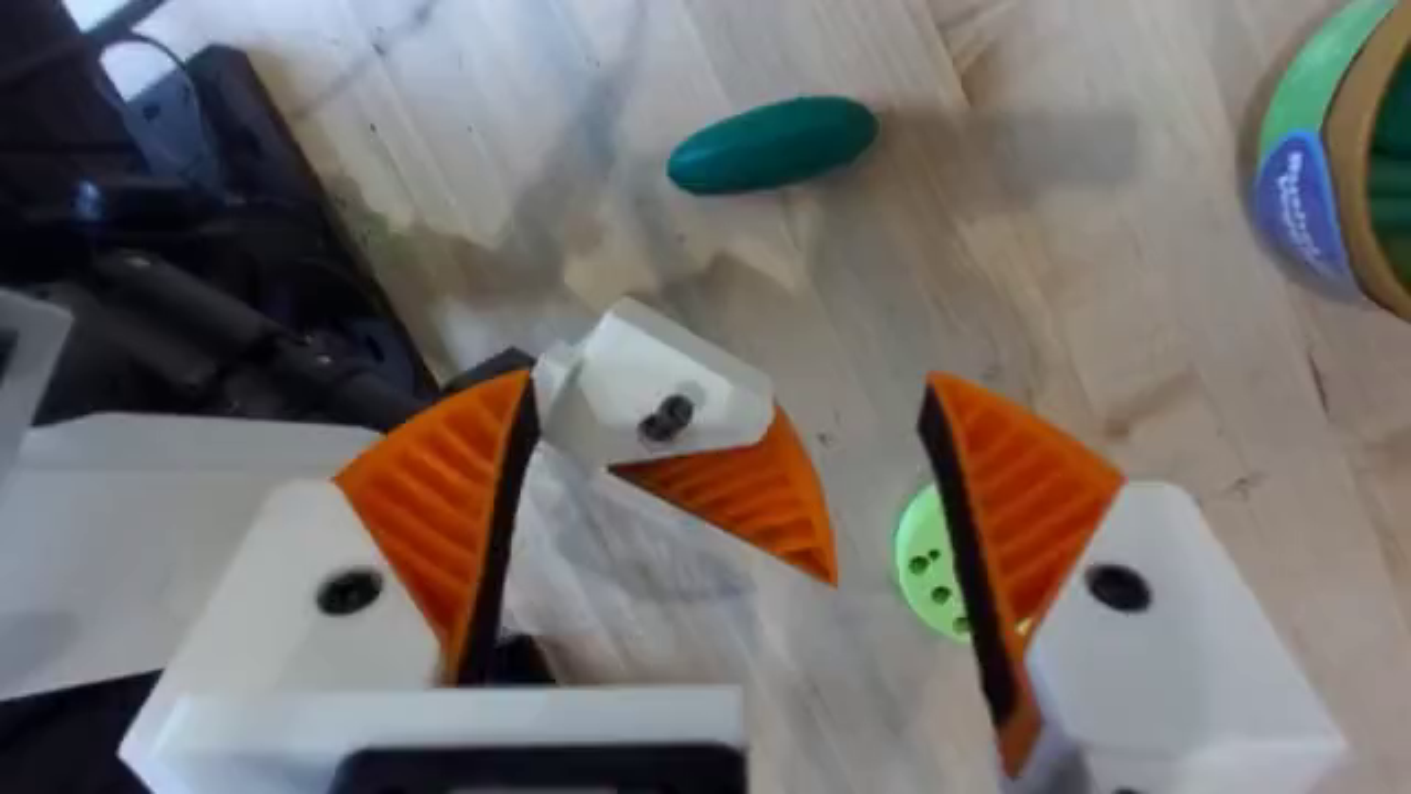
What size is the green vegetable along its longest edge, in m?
0.090m

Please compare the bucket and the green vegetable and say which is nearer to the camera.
The bucket

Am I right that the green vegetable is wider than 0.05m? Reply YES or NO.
NO

